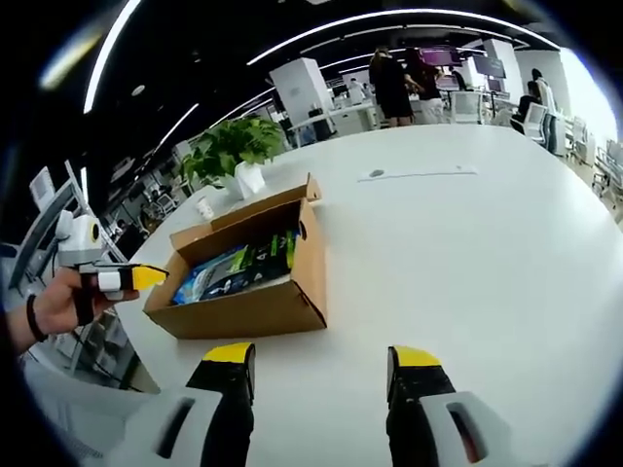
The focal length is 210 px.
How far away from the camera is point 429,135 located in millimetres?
608

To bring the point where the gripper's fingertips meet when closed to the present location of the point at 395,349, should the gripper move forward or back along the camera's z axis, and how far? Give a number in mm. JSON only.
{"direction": "back", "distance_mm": 34}

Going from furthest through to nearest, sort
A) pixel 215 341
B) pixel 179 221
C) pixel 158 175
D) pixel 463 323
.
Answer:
pixel 158 175 > pixel 179 221 > pixel 215 341 > pixel 463 323

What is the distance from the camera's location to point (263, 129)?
58.4 cm

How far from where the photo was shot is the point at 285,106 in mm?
4516

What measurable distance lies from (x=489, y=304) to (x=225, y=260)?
1.192ft

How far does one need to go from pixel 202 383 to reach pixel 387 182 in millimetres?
464

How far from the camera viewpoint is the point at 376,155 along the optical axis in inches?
23.03

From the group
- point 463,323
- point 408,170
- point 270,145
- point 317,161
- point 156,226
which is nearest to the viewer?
point 463,323

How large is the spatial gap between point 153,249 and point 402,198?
112.3cm

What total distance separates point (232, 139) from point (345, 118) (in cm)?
274.8

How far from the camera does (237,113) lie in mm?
4813

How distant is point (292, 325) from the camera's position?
0.219 meters

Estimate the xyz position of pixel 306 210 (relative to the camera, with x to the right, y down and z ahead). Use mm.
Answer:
(-17, -52, 267)

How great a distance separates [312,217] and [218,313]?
18.2cm

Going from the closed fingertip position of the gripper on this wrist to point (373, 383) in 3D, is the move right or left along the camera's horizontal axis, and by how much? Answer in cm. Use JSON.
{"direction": "right", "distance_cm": 3.9}

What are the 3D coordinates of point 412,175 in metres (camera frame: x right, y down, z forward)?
(0.212, -0.171, 0.414)

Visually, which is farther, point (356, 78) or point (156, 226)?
point (356, 78)

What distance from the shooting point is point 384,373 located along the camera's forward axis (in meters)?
0.162

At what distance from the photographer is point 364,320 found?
213 millimetres

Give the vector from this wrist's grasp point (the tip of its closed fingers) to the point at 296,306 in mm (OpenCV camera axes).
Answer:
(-34, -1, 66)

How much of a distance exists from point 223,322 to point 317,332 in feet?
0.382

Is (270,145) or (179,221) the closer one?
(270,145)

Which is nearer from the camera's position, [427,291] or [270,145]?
[427,291]

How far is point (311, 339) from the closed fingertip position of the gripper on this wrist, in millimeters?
103

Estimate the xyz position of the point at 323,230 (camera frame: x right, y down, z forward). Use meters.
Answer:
(0.008, -0.037, 0.371)

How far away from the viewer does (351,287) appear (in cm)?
25.3
